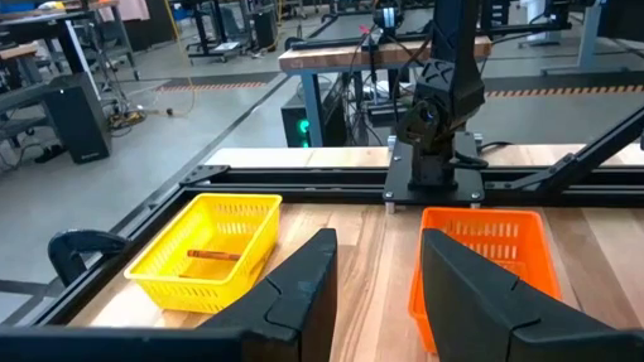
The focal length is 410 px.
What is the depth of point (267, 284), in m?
0.071
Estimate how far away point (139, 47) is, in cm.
572.2
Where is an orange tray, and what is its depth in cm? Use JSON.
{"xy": [501, 233], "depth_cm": 41.8}
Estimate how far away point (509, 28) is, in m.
1.499
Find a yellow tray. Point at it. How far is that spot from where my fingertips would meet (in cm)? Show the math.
Where the fingertips would meet: pixel (384, 250), depth: about 11.0 cm
Yellow tray: pixel (226, 223), depth: about 51.7 cm
Ahead = object depth - fingertip depth = 51.7 - 11.0 = 40.7 cm
Right of the fingertips: about -16.1 cm
Down from the fingertips: about 3.8 cm
Total distance = sqrt(ahead^2 + right^2 + down^2) = sqrt(40.7^2 + (-16.1)^2 + 3.8^2) = 43.9 cm
